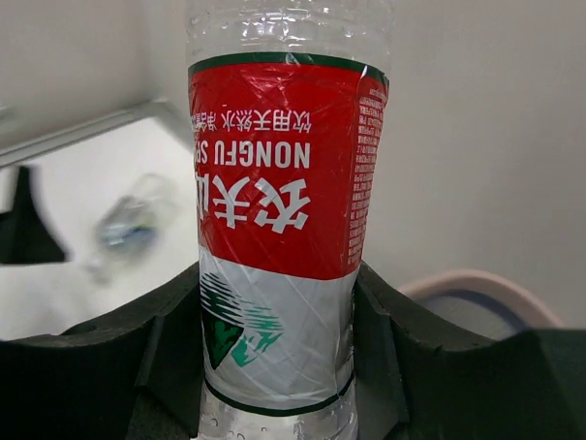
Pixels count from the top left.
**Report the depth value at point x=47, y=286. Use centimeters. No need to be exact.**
57 centimeters

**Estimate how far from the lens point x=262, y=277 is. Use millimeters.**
94 millimeters

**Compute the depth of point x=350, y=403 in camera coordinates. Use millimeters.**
113 millimeters

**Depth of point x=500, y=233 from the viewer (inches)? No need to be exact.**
19 inches

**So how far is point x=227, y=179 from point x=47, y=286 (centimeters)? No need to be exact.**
60 centimeters

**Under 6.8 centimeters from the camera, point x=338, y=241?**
no

